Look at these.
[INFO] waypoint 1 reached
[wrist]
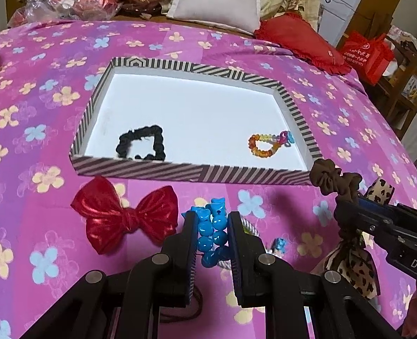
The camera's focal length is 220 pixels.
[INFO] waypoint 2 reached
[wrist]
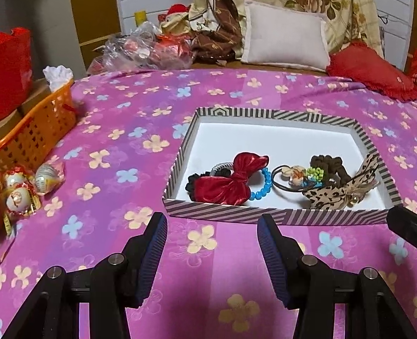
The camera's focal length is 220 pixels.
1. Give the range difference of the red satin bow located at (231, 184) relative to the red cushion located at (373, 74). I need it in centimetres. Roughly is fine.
Something like -32 cm.
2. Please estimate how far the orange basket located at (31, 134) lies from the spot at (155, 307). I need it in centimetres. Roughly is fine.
41 cm
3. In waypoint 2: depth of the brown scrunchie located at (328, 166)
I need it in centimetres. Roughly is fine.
About 29 cm.
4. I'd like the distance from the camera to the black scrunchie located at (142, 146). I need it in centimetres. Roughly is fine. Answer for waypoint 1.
Looks like 26 cm.
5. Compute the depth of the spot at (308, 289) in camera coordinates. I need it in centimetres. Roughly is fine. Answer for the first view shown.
Around 6 cm.
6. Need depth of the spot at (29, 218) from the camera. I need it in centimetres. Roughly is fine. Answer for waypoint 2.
The depth is 27 cm.
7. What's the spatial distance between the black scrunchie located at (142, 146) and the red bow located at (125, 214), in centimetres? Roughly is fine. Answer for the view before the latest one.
That's roughly 10 cm.
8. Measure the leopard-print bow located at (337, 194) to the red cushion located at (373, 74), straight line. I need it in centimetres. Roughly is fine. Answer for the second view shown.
Estimated: 68 cm.
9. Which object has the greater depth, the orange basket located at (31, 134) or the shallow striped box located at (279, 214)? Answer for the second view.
The orange basket, it's more distant.
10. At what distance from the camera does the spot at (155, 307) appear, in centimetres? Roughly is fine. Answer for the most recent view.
19 cm or so.
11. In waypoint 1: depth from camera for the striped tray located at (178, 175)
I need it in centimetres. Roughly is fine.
About 24 cm.
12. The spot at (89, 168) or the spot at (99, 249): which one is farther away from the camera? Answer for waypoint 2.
That would be the spot at (89, 168).
